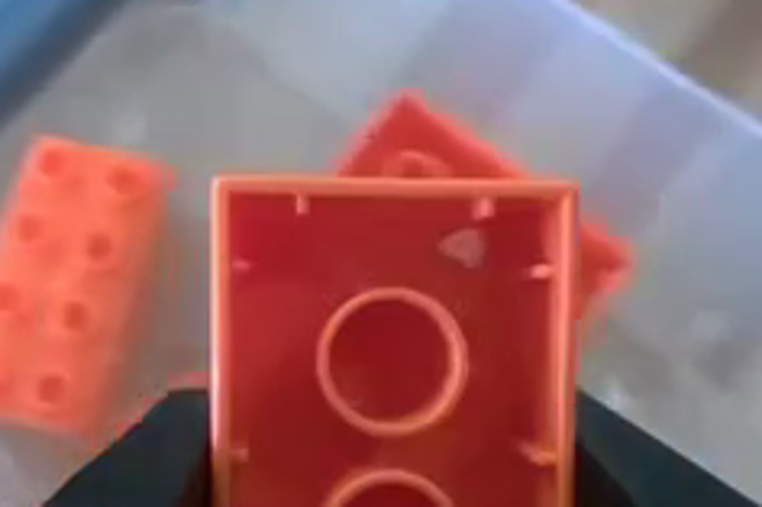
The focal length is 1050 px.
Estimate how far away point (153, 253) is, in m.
0.233
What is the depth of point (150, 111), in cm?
26.8
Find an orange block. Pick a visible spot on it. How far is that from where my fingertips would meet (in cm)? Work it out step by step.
Where the fingertips would meet: at (375, 448), depth ≈ 11.0 cm
Orange block: at (82, 224), depth ≈ 23.0 cm
Forward = object depth − fingertip depth = 23.0 − 11.0 = 12.0 cm
Right of the fingertips ≈ -5.3 cm
Down from the fingertips ≈ -2.8 cm
Total distance = √(forward² + right² + down²) = √(12.0² + (-5.3)² + (-2.8)²) = 13.4 cm
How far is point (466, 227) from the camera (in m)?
0.090
